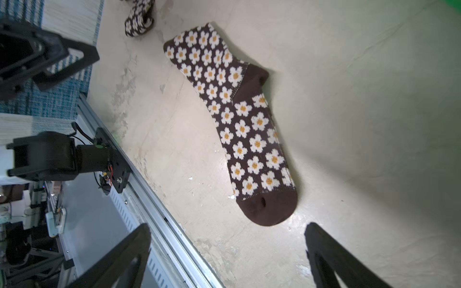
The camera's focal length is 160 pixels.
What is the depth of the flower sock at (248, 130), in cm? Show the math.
Real span ~ 26.8 cm
Opposite edges: (198, 26), (290, 215)
Span in pixels = sqrt((290 - 198)**2 + (215 - 26)**2) = 210 px
Depth = focal length * real span / span in pixels = 160 * 26.8 / 210 = 20.4 cm
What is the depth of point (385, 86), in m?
0.14
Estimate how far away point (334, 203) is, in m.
0.16
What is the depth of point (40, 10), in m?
0.43
